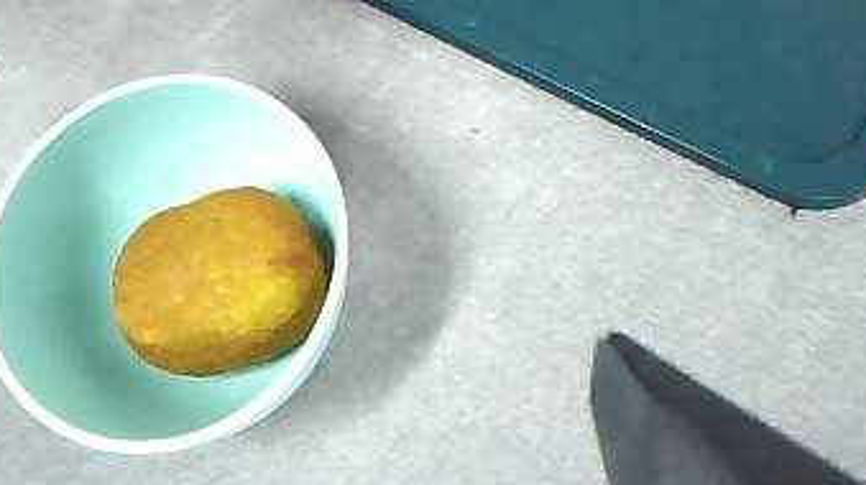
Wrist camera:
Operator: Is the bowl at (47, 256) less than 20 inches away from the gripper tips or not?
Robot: yes
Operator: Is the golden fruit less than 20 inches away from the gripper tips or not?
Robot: yes
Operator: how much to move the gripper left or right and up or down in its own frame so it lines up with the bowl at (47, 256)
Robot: left: 3.0 inches and down: 4.6 inches
